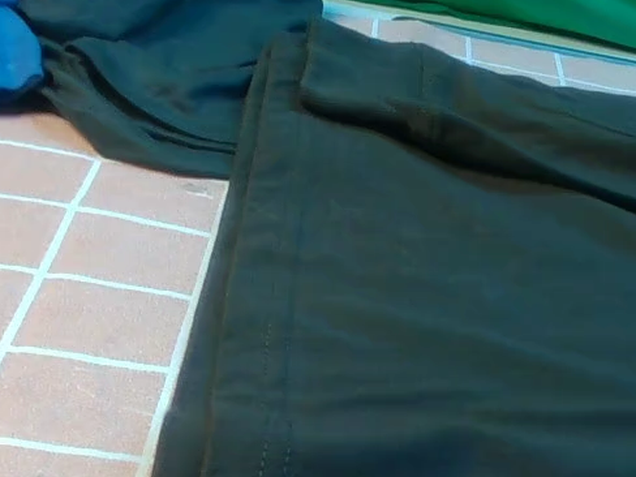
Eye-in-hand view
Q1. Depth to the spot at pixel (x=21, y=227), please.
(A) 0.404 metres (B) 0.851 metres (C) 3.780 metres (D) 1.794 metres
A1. (A) 0.404 metres

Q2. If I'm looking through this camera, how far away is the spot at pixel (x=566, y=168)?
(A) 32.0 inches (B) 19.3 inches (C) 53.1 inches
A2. (B) 19.3 inches

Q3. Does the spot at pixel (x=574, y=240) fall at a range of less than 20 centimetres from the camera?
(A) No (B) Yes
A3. (A) No

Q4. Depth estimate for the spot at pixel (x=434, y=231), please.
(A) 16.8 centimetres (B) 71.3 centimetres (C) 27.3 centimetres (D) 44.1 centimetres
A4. (D) 44.1 centimetres

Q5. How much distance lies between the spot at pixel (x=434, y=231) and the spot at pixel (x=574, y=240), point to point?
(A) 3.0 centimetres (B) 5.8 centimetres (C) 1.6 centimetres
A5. (B) 5.8 centimetres

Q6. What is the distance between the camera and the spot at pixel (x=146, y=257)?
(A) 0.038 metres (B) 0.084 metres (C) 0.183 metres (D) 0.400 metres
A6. (D) 0.400 metres

